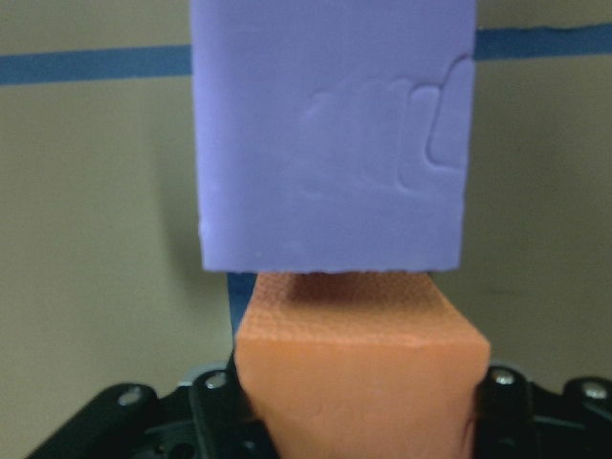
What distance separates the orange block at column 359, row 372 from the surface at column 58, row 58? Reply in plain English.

Straight-line distance, the orange block at column 359, row 372 to the surface at column 58, row 58: 5.7 inches.

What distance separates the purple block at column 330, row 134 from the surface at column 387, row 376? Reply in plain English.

Straight-line distance, the purple block at column 330, row 134 to the surface at column 387, row 376: 2.2 inches.

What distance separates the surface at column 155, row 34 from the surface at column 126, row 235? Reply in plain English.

Straight-line distance, the surface at column 155, row 34 to the surface at column 126, row 235: 2.8 inches.

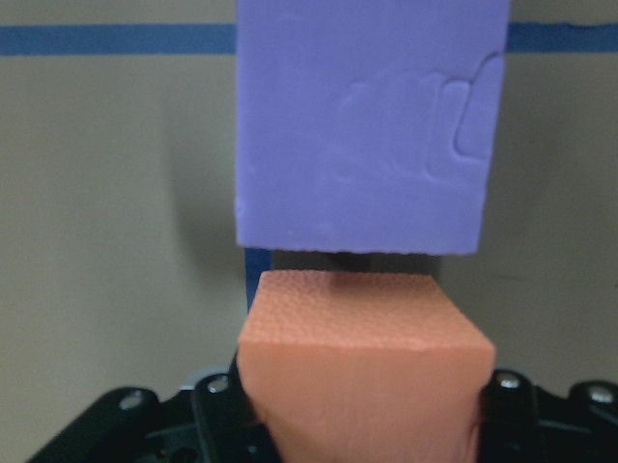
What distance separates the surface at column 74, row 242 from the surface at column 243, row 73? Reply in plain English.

Straight-line distance, the surface at column 74, row 242 to the surface at column 243, row 73: 4.5 inches.

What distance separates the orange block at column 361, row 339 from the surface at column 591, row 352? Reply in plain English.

Straight-line distance, the orange block at column 361, row 339 to the surface at column 591, row 352: 5.0 inches.

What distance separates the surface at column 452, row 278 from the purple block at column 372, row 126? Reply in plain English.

Straight-line distance, the surface at column 452, row 278 to the purple block at column 372, row 126: 3.7 inches.

